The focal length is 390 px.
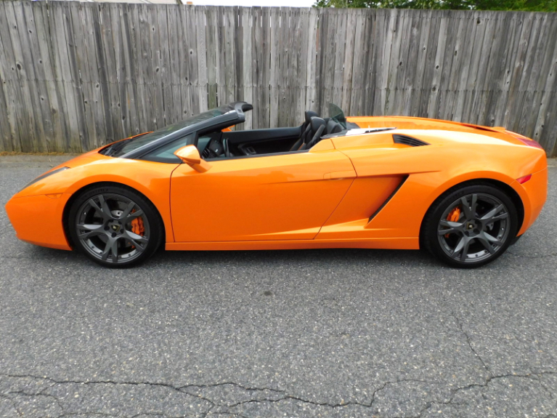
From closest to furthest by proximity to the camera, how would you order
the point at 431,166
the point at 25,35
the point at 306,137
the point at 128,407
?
the point at 128,407 < the point at 431,166 < the point at 306,137 < the point at 25,35

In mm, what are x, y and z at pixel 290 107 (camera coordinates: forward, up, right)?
(6293, 1643, 189)

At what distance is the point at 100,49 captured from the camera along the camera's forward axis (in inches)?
233

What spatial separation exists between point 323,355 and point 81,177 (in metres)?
2.06

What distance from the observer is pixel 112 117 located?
20.5ft

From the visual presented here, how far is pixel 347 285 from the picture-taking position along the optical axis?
2721 millimetres

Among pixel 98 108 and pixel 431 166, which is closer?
pixel 431 166

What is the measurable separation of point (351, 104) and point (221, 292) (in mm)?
4624

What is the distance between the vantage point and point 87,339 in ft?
7.07

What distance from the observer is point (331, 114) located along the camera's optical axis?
350 cm

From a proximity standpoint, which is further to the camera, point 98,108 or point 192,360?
point 98,108

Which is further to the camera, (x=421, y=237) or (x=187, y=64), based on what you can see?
(x=187, y=64)

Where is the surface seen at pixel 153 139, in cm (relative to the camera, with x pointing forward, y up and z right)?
(300, 54, -97)

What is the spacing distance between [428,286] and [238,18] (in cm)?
492

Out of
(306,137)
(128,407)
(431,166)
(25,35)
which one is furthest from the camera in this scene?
(25,35)

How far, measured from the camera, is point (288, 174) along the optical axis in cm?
272

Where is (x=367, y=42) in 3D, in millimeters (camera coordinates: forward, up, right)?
(6008, 2584, 1376)

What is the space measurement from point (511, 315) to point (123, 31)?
614cm

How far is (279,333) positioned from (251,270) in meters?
0.77

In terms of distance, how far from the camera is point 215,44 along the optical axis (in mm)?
5941

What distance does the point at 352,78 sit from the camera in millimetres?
6184

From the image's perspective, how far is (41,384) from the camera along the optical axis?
1838 mm

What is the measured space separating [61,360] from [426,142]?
106 inches
